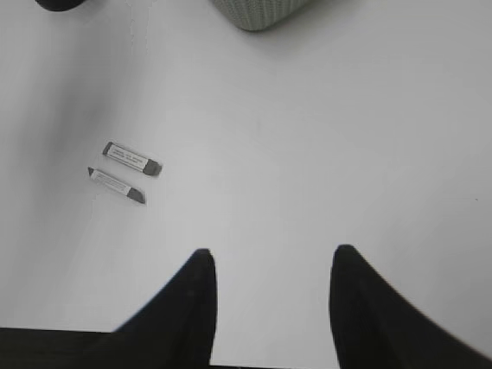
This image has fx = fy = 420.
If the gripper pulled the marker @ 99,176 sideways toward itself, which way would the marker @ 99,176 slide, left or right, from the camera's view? Right
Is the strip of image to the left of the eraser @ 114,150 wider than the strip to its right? No
